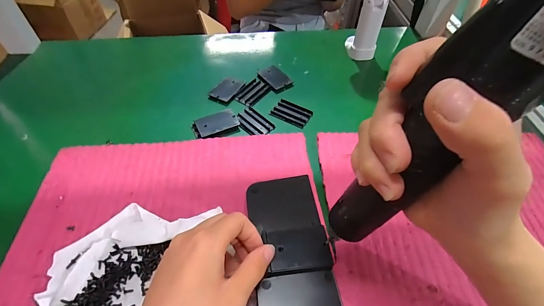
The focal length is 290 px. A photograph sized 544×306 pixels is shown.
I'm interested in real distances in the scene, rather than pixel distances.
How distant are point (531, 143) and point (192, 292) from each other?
0.457 meters

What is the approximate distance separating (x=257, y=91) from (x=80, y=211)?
0.279 meters

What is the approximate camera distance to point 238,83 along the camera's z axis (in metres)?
0.460

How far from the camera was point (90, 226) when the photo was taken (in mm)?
307

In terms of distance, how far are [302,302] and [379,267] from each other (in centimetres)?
8.8

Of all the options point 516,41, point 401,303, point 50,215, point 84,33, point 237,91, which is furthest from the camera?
point 84,33

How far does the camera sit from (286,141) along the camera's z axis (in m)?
0.388

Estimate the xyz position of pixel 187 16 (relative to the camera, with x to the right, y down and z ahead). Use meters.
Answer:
(-0.317, -0.511, 1.096)

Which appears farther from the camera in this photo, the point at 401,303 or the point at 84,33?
the point at 84,33

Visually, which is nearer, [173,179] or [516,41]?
[516,41]

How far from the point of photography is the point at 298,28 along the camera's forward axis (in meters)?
0.886

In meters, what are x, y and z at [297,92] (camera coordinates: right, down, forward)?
(0.039, -0.093, 0.452)

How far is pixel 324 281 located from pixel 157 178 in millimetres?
218

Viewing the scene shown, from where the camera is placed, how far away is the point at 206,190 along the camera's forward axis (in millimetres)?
338

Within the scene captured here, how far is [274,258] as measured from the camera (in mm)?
256

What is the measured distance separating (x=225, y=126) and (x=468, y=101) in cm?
32.0

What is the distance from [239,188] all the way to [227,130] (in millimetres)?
91

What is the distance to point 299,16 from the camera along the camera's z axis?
0.877m

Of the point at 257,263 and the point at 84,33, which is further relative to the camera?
the point at 84,33

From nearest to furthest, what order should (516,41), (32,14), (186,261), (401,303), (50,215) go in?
(516,41) < (186,261) < (401,303) < (50,215) < (32,14)

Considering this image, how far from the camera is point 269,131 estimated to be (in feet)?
1.320

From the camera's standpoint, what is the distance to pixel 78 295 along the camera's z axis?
0.854ft

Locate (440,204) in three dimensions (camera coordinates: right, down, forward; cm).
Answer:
(9.1, 2.8, 15.9)
